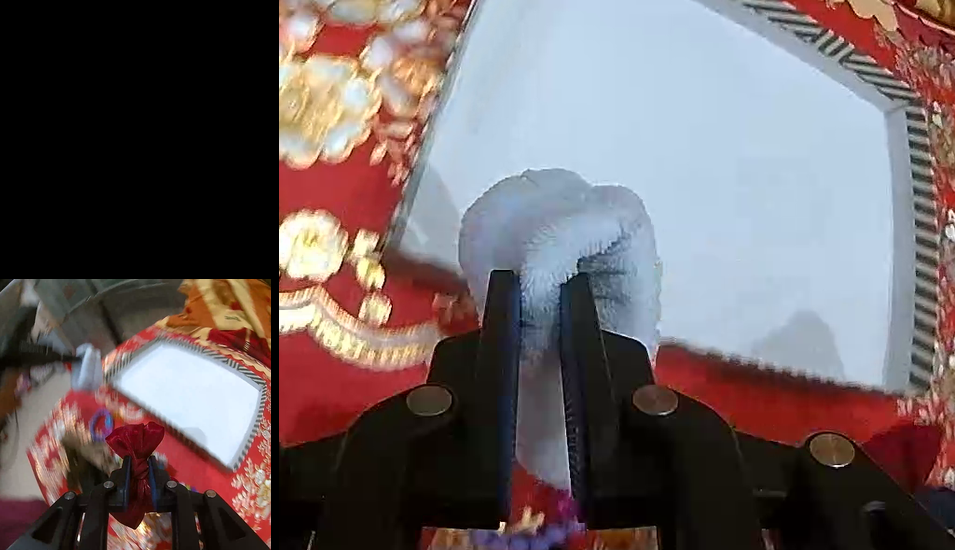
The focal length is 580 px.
1. Given the point at (597, 67) and the point at (493, 232), return the one farther from the camera.
The point at (597, 67)
2. What distance is there between the white fluffy pouch seen at (557, 217) and the point at (764, 255)?
22.5 centimetres
3. Looking at this photo, is the white fluffy pouch seen at (557, 217) or the point at (295, 290) farther from where the picture was taken?
The point at (295, 290)
